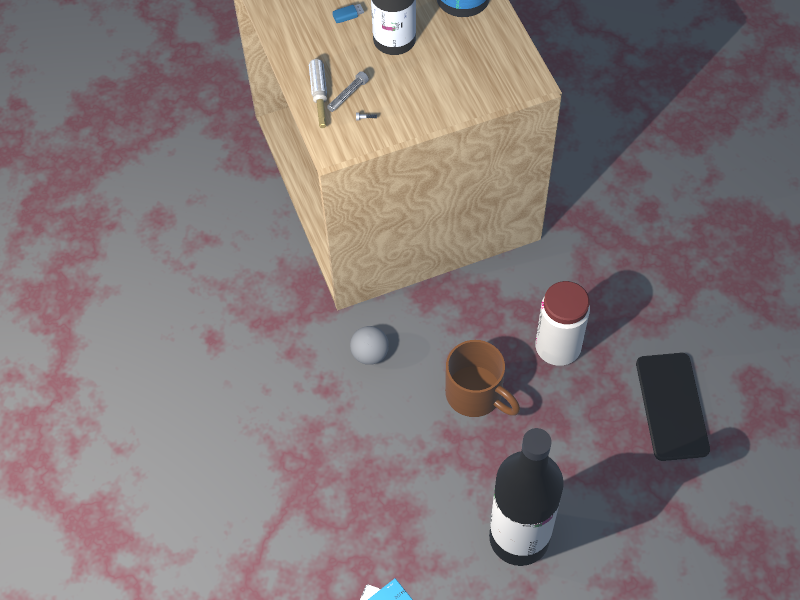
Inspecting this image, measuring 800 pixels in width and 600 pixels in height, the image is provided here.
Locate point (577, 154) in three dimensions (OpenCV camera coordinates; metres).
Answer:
(0.261, -0.214, 1.904)

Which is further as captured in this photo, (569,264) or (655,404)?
(569,264)

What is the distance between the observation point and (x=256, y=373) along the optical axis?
68.44 inches

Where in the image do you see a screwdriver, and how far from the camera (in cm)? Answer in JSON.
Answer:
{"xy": [318, 88], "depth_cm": 154.4}

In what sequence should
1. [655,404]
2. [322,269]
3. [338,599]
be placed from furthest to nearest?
[322,269], [655,404], [338,599]

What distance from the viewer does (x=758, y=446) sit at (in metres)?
1.673

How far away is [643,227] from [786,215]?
0.206 meters

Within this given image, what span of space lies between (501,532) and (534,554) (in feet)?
0.227

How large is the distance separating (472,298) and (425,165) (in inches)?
11.14

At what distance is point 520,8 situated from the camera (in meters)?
2.044

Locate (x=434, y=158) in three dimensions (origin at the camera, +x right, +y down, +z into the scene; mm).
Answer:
(42, -171, 1561)

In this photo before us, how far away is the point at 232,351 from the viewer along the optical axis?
5.759 ft

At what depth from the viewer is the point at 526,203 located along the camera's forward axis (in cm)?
173.4

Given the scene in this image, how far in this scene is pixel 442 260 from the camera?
177.7 centimetres

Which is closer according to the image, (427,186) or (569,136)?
(427,186)

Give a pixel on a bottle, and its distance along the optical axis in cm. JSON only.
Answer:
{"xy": [526, 501], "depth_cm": 142.8}

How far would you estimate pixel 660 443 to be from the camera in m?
1.669

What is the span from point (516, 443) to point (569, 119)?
53.2cm

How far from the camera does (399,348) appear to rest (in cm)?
175.3
